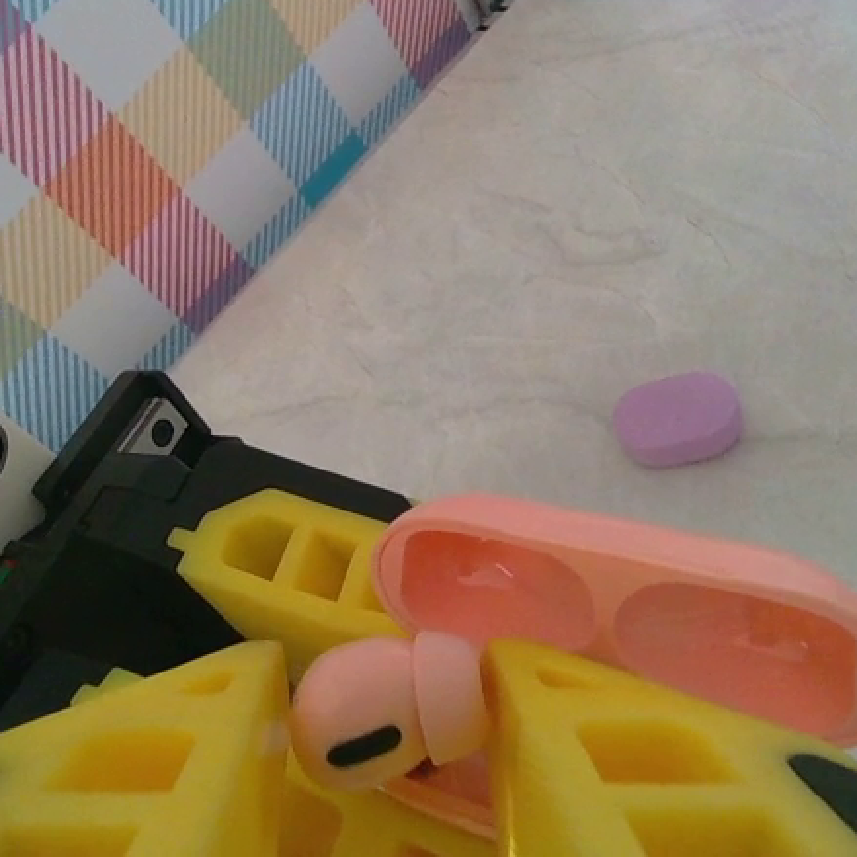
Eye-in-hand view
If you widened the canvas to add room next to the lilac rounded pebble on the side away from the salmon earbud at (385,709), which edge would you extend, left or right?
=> right
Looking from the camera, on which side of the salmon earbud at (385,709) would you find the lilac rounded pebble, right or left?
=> right
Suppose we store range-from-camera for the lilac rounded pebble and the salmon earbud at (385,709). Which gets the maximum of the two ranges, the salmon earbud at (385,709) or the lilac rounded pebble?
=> the lilac rounded pebble
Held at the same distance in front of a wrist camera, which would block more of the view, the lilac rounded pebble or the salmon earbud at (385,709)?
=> the lilac rounded pebble
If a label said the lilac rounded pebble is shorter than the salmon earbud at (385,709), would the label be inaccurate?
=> yes
